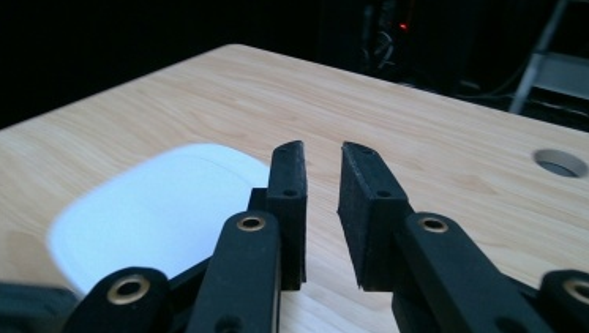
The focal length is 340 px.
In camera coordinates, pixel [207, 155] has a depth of 36.8 centimeters.
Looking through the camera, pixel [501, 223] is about 29.3 centimeters away.
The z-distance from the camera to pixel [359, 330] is 22.2 centimeters.
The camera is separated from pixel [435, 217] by 7.7 centimeters.
